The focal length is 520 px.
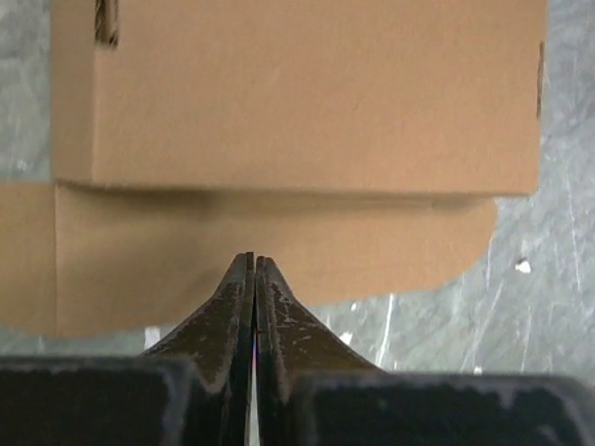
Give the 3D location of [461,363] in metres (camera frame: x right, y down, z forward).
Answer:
(0.088, 0.076, 0.289)

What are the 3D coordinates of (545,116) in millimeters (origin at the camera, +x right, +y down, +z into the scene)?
(149, -64, 317)

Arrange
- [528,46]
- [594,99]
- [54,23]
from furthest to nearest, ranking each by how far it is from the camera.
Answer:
[594,99] → [528,46] → [54,23]

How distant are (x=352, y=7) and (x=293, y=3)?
0.072 ft

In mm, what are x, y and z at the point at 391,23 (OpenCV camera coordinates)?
(29, -62, 161)

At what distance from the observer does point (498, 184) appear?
0.202 m

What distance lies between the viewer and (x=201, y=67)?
4.92 inches

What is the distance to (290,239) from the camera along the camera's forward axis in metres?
0.206

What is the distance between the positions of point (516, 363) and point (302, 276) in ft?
0.598

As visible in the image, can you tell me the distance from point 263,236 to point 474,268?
0.466 ft

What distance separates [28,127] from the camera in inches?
5.82

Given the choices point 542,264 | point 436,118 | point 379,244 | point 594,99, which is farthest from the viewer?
point 594,99

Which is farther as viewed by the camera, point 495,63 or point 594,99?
point 594,99

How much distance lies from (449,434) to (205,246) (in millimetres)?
154

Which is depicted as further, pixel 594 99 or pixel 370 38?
pixel 594 99

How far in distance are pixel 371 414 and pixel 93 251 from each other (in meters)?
0.144

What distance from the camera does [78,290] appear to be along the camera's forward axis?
16.1 centimetres

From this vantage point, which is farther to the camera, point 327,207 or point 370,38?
point 327,207

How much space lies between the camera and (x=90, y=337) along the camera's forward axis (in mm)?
165

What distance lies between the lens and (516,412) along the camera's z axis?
0.038 metres

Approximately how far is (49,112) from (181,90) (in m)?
0.054

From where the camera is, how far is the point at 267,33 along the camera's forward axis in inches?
5.30

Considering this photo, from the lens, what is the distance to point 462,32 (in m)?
0.182
